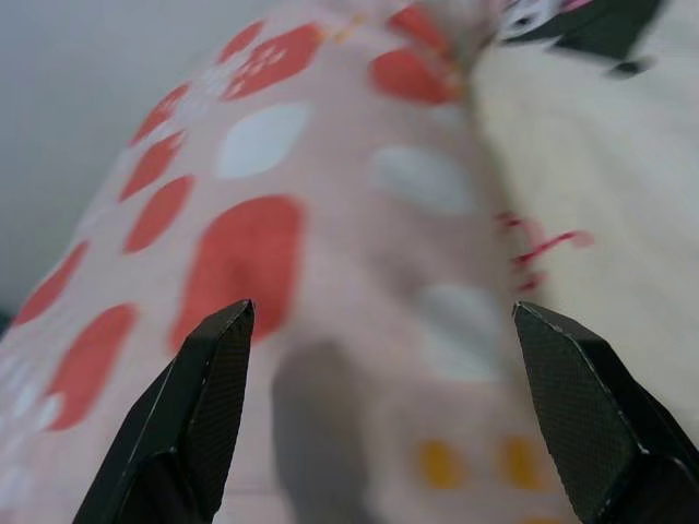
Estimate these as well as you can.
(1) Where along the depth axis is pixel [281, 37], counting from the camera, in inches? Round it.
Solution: 12in
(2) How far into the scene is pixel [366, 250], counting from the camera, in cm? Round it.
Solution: 16cm
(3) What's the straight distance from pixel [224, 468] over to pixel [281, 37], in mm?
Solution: 292mm
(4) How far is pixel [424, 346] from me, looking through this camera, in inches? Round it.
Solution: 5in
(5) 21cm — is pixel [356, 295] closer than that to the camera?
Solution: yep
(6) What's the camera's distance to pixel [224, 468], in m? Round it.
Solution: 0.09m
